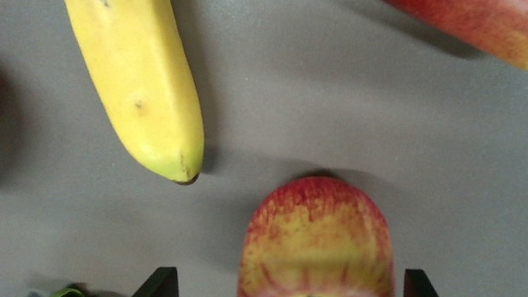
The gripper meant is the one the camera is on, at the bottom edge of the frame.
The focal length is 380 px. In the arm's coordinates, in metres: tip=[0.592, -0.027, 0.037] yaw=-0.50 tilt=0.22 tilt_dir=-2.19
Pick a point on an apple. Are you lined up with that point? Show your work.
Apple: pixel (316, 285)
Where the gripper would land: (290, 289)
Error right in the picture ≈ 0.012 m
Error up in the picture ≈ 0.020 m
Picture right, in the arm's axes = (cos(yaw), sin(yaw)) = (cos(-0.50), sin(-0.50)) = (0.878, -0.479)
Picture up, in the arm's axes = (-sin(yaw), cos(yaw)) = (0.479, 0.878)
Move = error right × picture right + error up × picture up = 0.012 × (0.878, -0.479) + 0.020 × (0.479, 0.878) = (0.020, 0.012) m
Target = tip + move = (0.592, -0.027) + (0.020, 0.012) = (0.612, -0.015) m
Distance to move = √(0.020² + 0.012²) = 0.023 m
Lined up (within 0.02 m)? 0.023 ≥ 0.02, so no
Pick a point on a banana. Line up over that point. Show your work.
Banana: pixel (129, 42)
Where the gripper would land: (290, 289)
Error right in the picture ≈ -0.056 m
Error up in the picture ≈ 0.104 m
Picture right, in the arm's axes = (cos(yaw), sin(yaw)) = (cos(-0.50), sin(-0.50)) = (0.878, -0.479)
Picture up, in the arm's axes = (-sin(yaw), cos(yaw)) = (0.479, 0.878)
Move = error right × picture right + error up × picture up = -0.056 × (0.878, -0.479) + 0.104 × (0.479, 0.878) = (0.001, 0.118) m
Target = tip + move = (0.592, -0.027) + (0.001, 0.118) = (0.593, 0.091) m
Distance to move = √(0.001² + 0.118²) = 0.118 m
Lined up before moving (within 0.02 m)? 0.118 ≥ 0.02, so no
